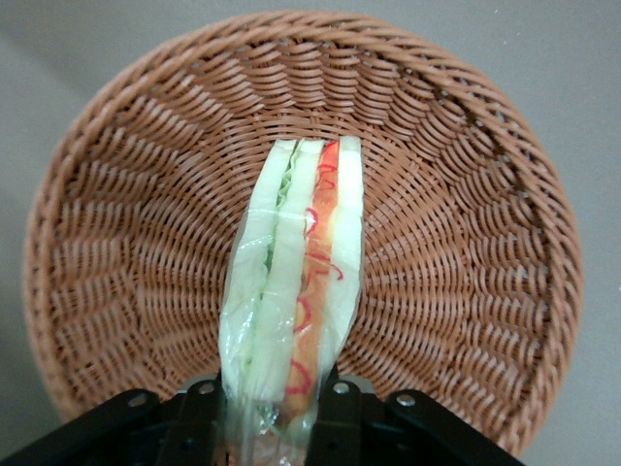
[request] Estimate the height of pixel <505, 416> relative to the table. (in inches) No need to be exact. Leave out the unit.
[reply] 2
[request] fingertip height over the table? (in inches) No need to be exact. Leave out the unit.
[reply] 4
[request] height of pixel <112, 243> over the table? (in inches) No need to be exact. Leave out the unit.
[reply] 1
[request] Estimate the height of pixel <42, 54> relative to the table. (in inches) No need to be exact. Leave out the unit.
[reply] 0
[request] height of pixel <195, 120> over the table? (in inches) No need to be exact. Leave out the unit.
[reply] 1
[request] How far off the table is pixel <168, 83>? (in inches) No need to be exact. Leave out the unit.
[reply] 2
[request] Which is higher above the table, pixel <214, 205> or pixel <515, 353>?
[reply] pixel <515, 353>
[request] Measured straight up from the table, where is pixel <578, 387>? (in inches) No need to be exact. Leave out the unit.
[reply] 0
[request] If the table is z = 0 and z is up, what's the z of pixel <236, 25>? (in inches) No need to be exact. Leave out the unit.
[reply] 2
